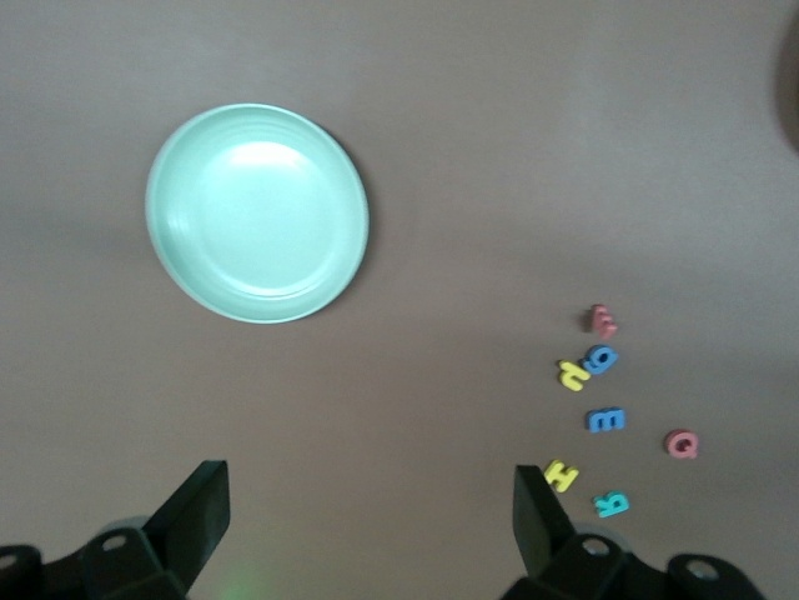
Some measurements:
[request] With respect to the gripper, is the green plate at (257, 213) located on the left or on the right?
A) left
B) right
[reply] A) left
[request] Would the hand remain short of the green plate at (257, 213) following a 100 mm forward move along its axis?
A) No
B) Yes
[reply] B) Yes
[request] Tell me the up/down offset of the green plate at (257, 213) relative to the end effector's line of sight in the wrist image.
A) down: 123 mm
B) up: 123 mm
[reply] B) up: 123 mm
